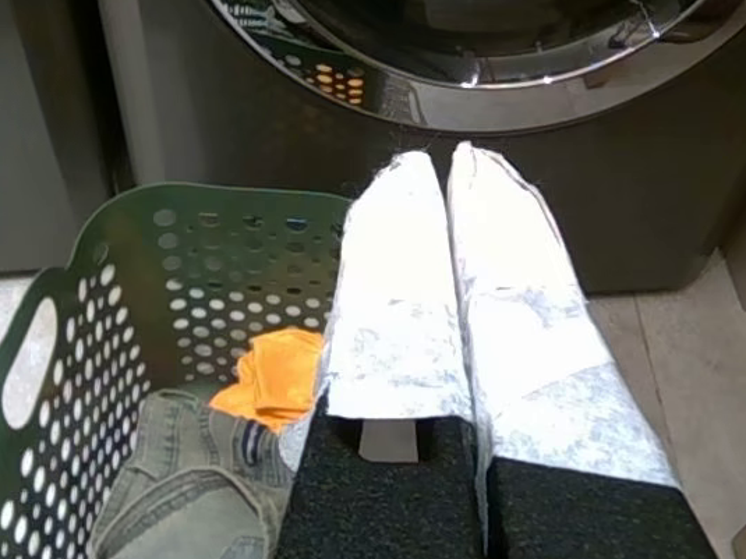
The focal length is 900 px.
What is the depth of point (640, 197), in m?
0.964
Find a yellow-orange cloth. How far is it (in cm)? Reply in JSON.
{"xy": [275, 374], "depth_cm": 86.2}
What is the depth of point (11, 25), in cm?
79.8
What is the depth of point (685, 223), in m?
1.008
